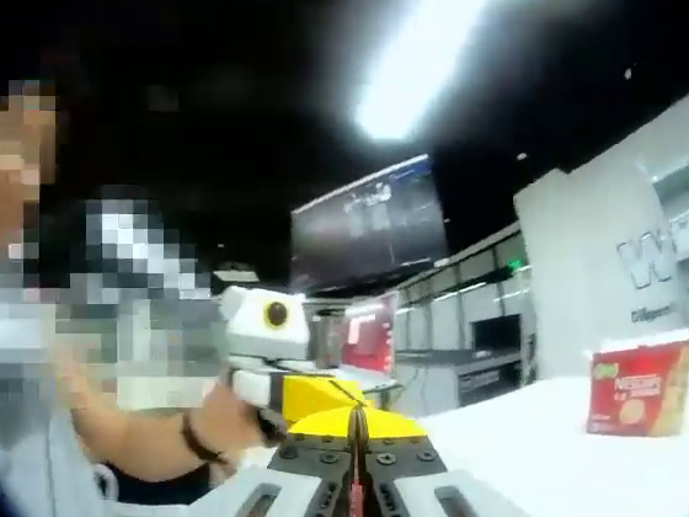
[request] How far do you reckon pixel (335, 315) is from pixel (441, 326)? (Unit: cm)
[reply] 272.9
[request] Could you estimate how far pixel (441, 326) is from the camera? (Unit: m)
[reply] 4.613
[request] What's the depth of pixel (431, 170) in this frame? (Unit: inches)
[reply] 27.8
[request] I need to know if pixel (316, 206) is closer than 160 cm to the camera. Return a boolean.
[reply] True
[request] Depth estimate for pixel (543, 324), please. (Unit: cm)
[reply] 202.6
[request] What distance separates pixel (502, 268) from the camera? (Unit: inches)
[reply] 135.1
